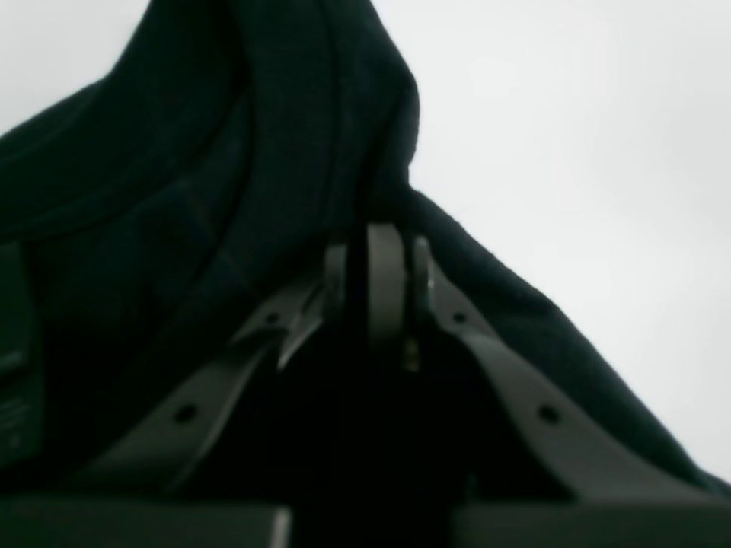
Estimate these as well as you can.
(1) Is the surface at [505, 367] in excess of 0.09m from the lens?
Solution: nope
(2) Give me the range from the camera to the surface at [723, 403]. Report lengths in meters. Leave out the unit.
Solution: 0.122
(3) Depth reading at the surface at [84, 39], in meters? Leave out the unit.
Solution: 0.133
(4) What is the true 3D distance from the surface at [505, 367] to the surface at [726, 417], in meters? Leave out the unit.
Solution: 0.102
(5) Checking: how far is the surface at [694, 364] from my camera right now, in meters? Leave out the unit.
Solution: 0.124
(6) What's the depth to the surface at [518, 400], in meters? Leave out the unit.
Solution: 0.064
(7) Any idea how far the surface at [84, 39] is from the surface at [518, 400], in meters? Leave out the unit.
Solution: 0.164
